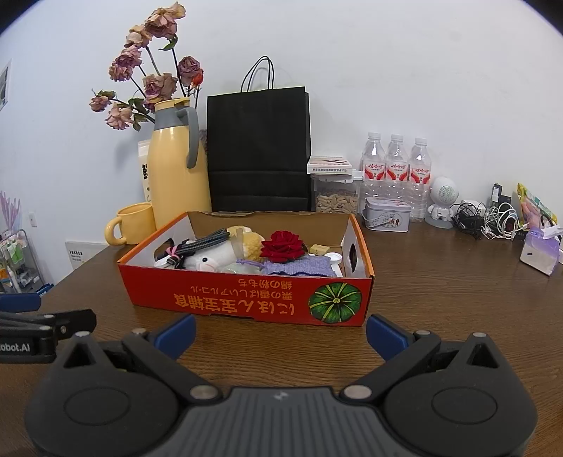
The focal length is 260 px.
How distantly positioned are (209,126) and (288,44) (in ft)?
1.05

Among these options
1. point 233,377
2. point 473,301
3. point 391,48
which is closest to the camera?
point 233,377

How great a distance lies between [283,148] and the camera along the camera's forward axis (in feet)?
1.87

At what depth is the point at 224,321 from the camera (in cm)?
31.4

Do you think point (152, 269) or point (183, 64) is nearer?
point (152, 269)

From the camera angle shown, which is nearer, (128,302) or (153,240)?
(128,302)

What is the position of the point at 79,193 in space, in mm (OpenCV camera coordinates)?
(-891, -266, 874)

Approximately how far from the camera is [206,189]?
55.9 centimetres

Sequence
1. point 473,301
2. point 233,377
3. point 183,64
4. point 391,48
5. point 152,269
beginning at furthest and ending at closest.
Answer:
point 391,48 → point 183,64 → point 473,301 → point 152,269 → point 233,377

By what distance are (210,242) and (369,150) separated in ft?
1.61

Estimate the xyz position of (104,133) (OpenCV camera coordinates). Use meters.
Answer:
(-0.666, -0.452, 0.738)

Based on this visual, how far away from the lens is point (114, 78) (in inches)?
18.41

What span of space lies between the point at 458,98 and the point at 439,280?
540 millimetres

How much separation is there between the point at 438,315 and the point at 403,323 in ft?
0.20

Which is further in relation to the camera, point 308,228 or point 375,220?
point 375,220

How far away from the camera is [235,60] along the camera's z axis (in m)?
0.58

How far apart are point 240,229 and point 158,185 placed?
0.26 m

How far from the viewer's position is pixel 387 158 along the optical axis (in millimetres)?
607

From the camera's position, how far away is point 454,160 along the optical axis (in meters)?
0.59

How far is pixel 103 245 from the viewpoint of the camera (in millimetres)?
958

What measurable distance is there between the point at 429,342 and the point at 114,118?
70.5cm

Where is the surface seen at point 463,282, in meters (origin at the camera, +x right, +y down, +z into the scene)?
(0.312, 0.049, 0.370)

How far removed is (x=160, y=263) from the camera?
0.39m
